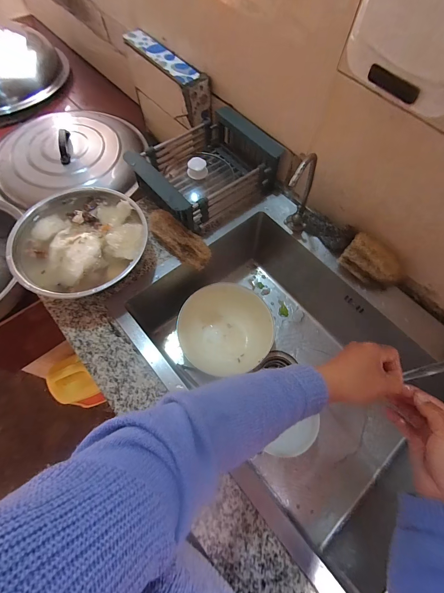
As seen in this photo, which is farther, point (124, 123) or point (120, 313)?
point (124, 123)

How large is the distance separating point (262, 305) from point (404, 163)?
0.351 metres

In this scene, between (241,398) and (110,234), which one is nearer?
(241,398)

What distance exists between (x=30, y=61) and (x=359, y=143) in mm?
1202

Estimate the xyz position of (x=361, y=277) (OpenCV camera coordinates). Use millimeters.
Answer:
(259, -36, 528)

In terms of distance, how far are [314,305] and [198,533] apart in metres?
0.496

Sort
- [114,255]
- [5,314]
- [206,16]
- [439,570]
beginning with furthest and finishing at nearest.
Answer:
1. [206,16]
2. [5,314]
3. [114,255]
4. [439,570]

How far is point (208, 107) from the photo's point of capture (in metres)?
0.629

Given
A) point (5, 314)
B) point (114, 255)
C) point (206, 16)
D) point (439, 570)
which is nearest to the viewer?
point (439, 570)

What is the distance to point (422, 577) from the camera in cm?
24.8

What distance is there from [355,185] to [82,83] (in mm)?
989

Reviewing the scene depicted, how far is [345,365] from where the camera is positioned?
0.315 metres

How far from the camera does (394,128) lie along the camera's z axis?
1.262 ft

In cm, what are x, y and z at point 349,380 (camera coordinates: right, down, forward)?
(13.8, 9.1, 30.7)

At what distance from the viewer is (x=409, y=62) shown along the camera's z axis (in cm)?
29.5

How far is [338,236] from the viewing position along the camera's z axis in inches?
21.57

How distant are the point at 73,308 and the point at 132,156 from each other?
30.4 cm

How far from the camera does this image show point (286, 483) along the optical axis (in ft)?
1.752

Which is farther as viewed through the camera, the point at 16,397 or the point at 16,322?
the point at 16,397

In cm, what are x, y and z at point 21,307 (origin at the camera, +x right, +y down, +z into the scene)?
(-44.7, 2.5, 63.0)

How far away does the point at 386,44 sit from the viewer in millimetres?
299

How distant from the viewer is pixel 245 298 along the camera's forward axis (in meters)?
0.636

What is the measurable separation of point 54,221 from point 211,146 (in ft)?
1.230
